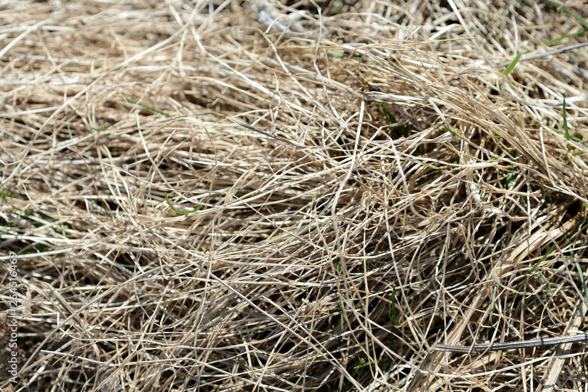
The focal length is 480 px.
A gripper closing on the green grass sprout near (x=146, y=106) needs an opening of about three millimetres.
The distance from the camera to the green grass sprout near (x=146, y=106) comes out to three hundred forty-two millimetres.
